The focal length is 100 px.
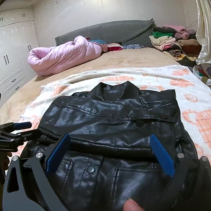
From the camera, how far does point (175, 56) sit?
1.05 meters

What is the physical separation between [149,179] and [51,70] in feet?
3.83

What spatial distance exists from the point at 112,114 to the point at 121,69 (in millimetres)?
402

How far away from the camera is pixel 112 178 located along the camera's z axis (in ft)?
0.47

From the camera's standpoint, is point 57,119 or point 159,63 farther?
point 159,63

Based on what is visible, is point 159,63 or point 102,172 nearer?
point 102,172

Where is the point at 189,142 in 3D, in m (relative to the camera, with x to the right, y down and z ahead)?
(0.176, 0.078, 0.144)

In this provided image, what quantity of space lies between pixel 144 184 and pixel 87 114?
22.1 cm

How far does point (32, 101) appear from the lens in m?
0.52

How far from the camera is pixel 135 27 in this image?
1388mm

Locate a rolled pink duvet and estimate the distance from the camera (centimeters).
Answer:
[62, 56], 86.0 centimeters

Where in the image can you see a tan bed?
(135, 58)

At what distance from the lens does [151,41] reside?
144.5cm

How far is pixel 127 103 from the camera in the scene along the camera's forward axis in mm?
279

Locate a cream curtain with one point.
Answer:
(208, 32)

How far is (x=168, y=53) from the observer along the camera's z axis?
3.600 feet

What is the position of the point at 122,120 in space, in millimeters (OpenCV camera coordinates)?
(41, 37, 235)

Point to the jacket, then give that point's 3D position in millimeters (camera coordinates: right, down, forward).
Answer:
(111,123), at (13, 43, 234)

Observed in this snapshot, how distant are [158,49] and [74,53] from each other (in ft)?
4.28

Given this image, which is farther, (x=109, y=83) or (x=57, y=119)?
(x=109, y=83)
